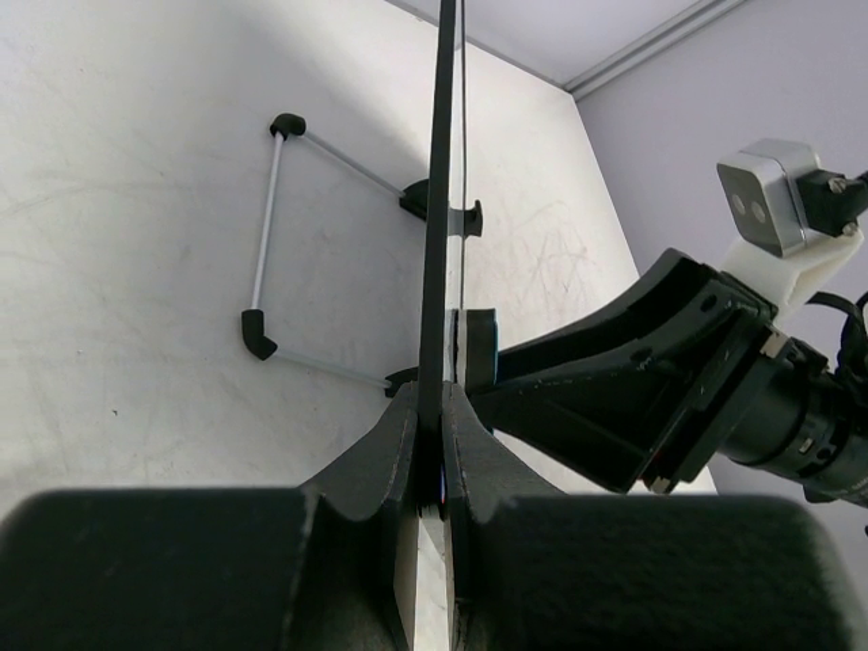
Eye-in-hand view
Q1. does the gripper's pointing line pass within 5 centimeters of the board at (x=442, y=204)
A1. yes

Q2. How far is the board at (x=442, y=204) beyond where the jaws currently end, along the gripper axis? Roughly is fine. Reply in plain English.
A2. Roughly 4 centimeters ahead of the tips.

